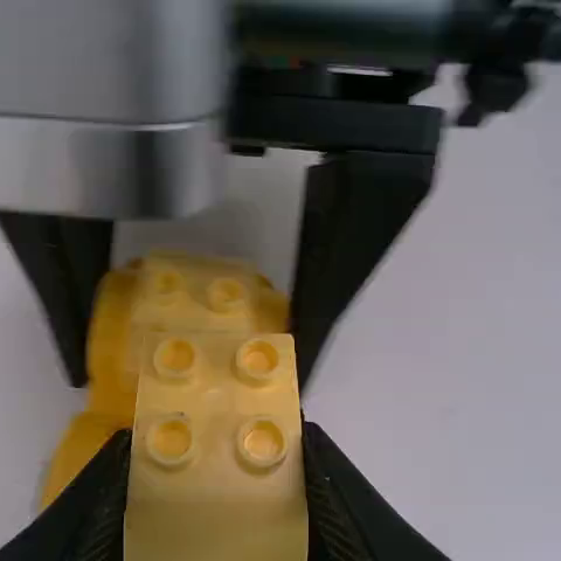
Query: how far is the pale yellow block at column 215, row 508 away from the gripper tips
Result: Close to 1.6 cm.
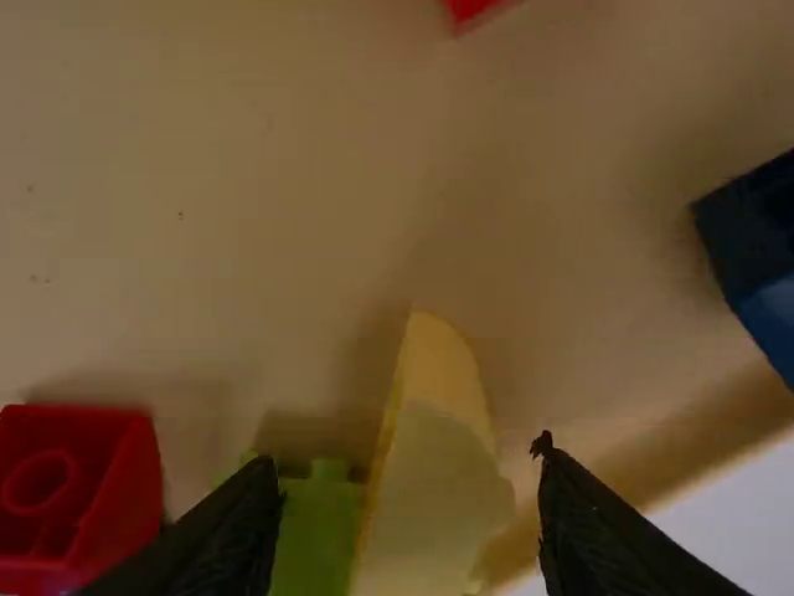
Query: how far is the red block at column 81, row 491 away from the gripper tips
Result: Close to 6.8 cm.
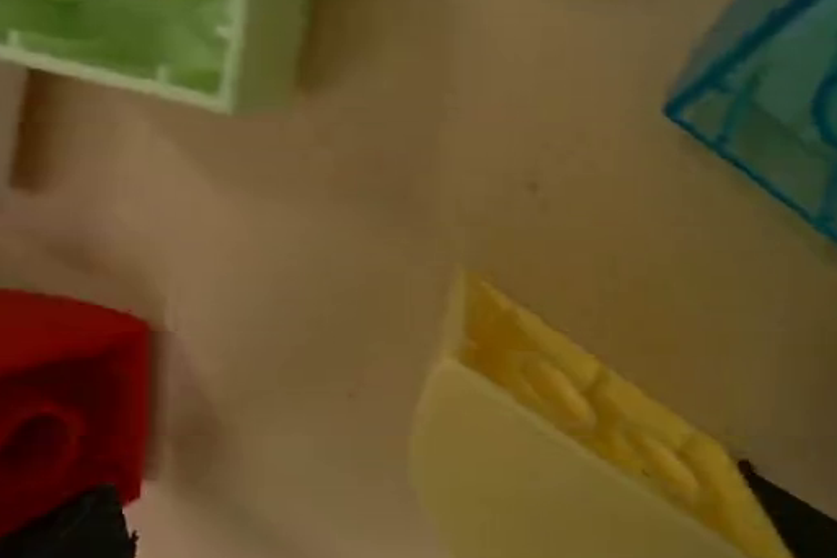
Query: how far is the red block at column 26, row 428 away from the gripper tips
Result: Close to 5.8 cm.
